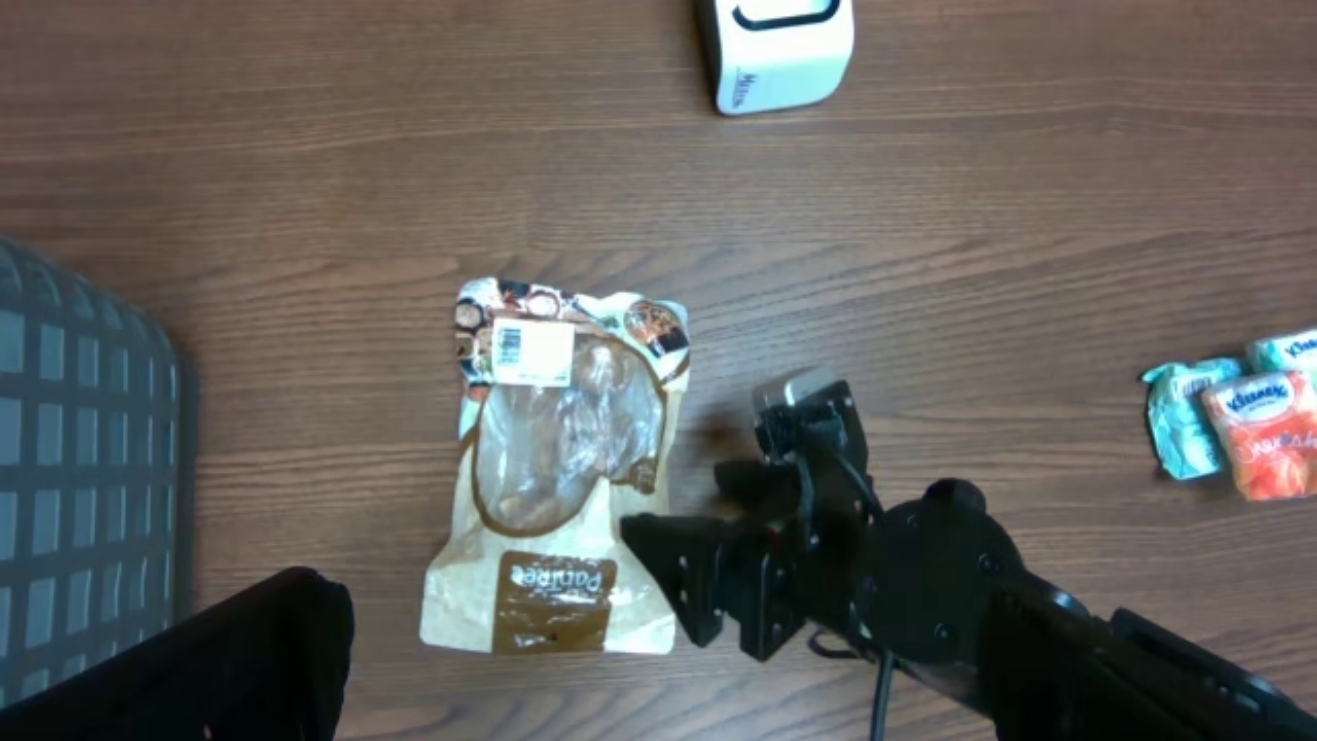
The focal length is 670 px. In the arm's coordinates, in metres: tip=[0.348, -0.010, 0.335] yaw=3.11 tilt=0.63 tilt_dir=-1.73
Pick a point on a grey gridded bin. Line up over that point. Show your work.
Grey gridded bin: pixel (97, 402)
Where the gripper would land: (612, 510)
Error right in the image ≈ -0.249 m
Error up in the image ≈ 0.052 m
Image right, in the arm's axes = (cos(yaw), sin(yaw)) = (cos(3.11), sin(3.11)) = (-1.000, 0.032)
Image up, in the arm's axes = (-sin(yaw), cos(yaw)) = (-0.032, -1.000)
Move = error right * image right + error up * image up = -0.249 * (-1.000, 0.032) + 0.052 * (-0.032, -1.000) = (0.247, -0.060) m
New position = tip + move = (0.348, -0.010) + (0.247, -0.060) = (0.595, -0.070) m
Distance to move = sqrt(0.247^2 + (-0.060)^2) = 0.254 m
Already lined up (within 0.02 m)? 0.254 >= 0.02, so no
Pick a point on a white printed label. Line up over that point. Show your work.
White printed label: pixel (531, 342)
Where the gripper would land: (612, 510)
Error right in the image ≈ -0.052 m
Error up in the image ≈ 0.102 m
Image right, in the arm's axes = (cos(yaw), sin(yaw)) = (cos(3.11), sin(3.11)) = (-1.000, 0.032)
Image up, in the arm's axes = (-sin(yaw), cos(yaw)) = (-0.032, -1.000)
Move = error right * image right + error up * image up = -0.052 * (-1.000, 0.032) + 0.102 * (-0.032, -1.000) = (0.049, -0.104) m
New position = tip + move = (0.348, -0.010) + (0.049, -0.104) = (0.397, -0.114) m
Distance to move = sqrt(0.049^2 + (-0.104)^2) = 0.115 m
Already lined up (within 0.02 m)? 0.115 >= 0.02, so no
